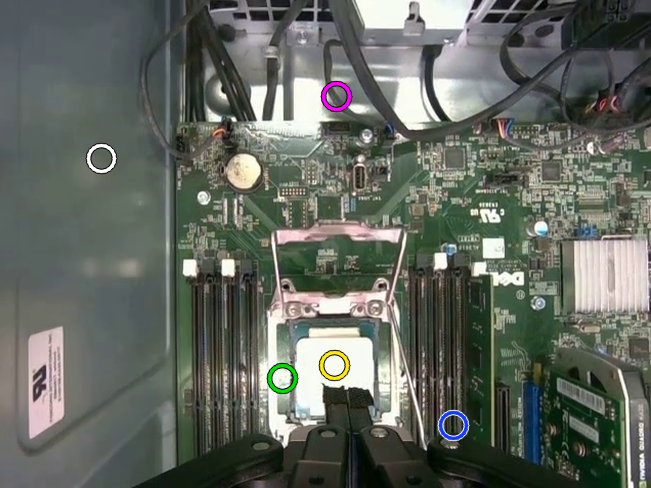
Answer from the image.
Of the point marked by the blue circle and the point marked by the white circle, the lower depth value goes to the point marked by the white circle.
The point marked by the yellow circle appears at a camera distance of 226 millimetres.
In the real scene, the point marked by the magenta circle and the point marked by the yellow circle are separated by 159 millimetres, point to point.
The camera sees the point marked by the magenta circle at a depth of 248 millimetres.
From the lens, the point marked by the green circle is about 232 millimetres away.
